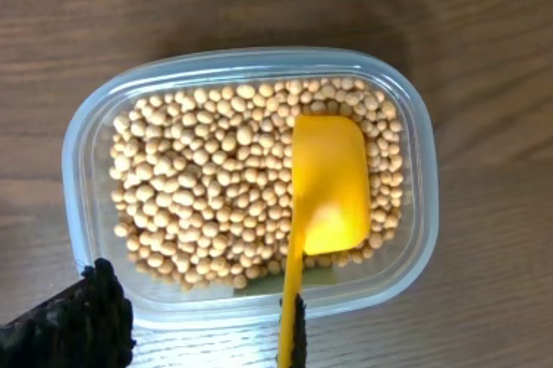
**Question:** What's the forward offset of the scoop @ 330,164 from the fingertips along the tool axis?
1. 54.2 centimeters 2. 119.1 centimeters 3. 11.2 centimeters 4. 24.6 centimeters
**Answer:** 3

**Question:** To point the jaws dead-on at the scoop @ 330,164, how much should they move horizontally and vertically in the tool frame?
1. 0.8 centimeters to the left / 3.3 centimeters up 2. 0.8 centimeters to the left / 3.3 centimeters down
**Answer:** 2

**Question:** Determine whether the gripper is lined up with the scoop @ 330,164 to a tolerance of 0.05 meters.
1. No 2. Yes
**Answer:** 2

